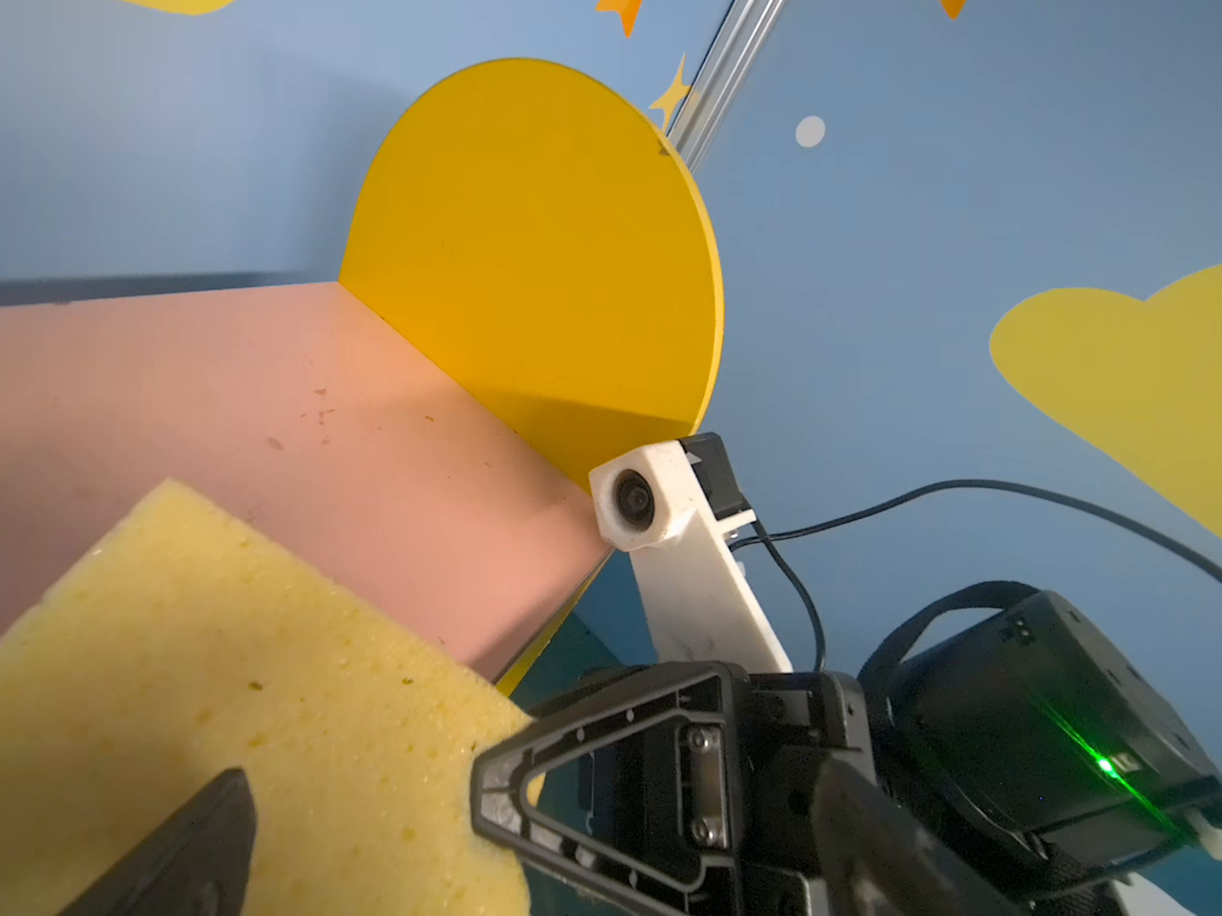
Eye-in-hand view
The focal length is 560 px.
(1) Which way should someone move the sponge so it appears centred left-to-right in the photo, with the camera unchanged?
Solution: right
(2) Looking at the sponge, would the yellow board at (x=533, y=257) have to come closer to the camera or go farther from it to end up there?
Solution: closer
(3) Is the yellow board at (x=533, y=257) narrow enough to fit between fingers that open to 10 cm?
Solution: nope
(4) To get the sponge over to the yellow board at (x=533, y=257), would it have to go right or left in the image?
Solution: right
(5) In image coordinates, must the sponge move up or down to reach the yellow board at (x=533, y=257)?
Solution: up
